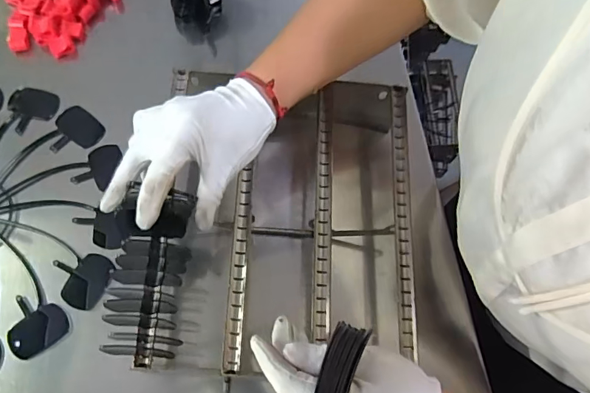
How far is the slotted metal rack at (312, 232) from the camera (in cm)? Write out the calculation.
Endpoints: (227, 77), (227, 392)
Physical span ≈ 31.4 cm
Apparent span = 392 - 77 = 315 px
Focal length ≈ 440 px
Distance from the camera = focal length * physical span / apparent span = 440 * 31.4 / 315 = 43.9 cm
